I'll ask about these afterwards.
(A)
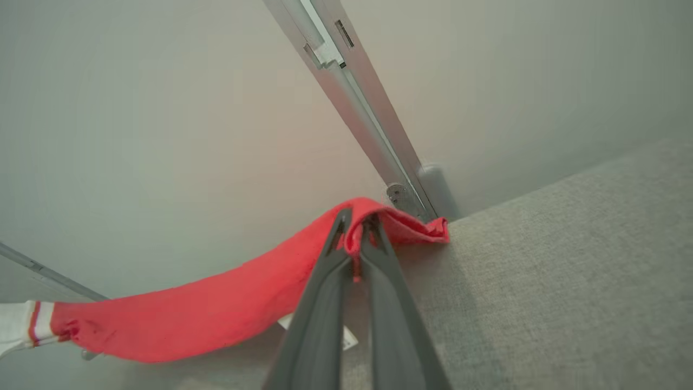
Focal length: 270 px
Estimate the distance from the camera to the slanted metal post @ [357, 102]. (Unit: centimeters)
41 centimeters
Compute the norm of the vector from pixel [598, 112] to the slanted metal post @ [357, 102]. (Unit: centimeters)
36 centimeters
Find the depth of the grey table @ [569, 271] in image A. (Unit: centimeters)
15 centimeters
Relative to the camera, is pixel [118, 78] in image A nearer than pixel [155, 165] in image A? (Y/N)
Y
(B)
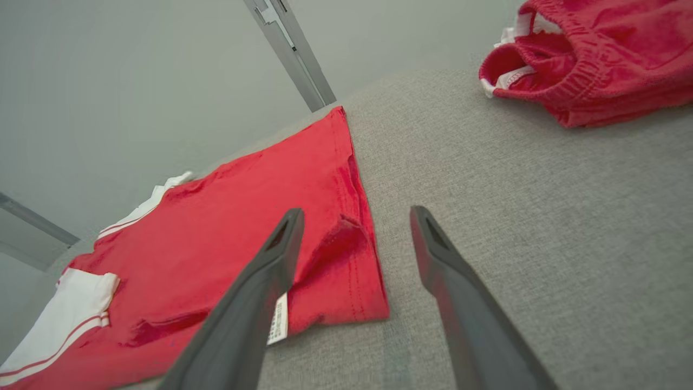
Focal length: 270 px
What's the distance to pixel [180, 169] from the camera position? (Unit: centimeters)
77 centimeters
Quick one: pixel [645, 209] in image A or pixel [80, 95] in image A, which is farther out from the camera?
pixel [80, 95] in image A
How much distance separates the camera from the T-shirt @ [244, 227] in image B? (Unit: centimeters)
25 centimeters
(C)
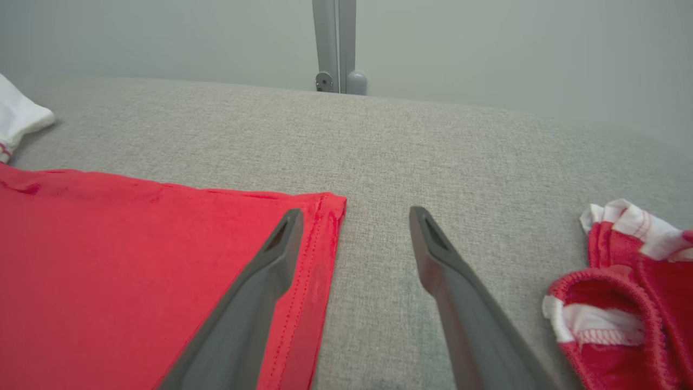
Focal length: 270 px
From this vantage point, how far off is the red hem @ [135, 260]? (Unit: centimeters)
15 centimeters
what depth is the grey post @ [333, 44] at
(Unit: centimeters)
50 centimeters
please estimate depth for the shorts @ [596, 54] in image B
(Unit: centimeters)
15 centimeters
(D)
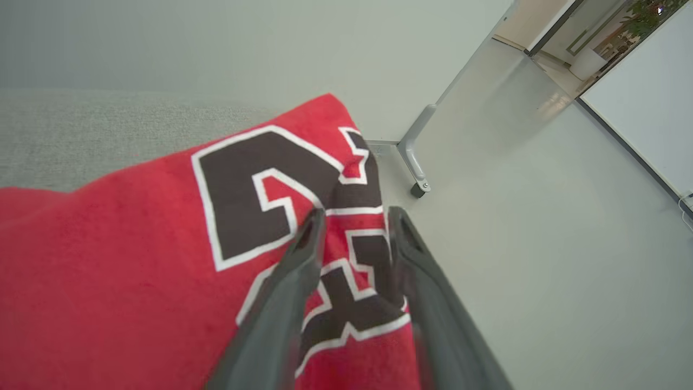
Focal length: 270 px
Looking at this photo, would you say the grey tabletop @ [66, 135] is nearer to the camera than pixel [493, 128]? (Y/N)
Y
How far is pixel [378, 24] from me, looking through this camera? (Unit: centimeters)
56 centimeters
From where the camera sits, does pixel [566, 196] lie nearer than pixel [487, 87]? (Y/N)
Y
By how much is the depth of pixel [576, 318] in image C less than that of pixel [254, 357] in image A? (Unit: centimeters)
10 centimeters
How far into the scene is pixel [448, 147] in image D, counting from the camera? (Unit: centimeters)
115 centimeters
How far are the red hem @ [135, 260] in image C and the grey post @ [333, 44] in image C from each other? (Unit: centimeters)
48 centimeters
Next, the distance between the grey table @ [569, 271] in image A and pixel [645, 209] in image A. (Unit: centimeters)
6 centimeters
